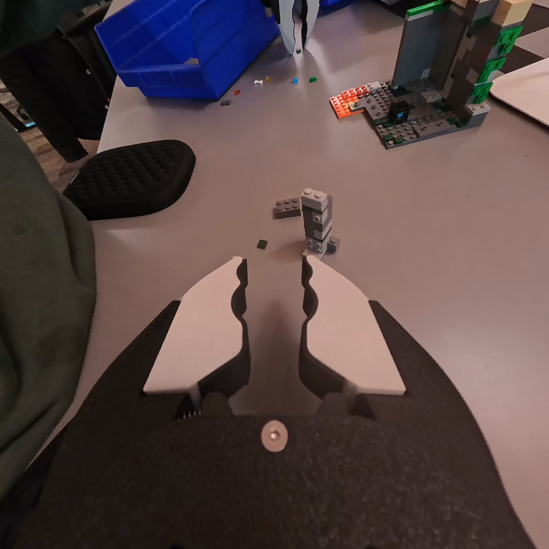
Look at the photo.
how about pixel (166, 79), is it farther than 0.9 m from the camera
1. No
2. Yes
1

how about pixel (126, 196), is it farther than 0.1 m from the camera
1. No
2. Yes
2

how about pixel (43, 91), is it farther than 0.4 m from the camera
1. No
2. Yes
2

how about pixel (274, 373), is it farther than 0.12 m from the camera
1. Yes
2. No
1

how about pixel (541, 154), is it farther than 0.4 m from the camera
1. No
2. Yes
1

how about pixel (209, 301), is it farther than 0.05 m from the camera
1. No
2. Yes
2

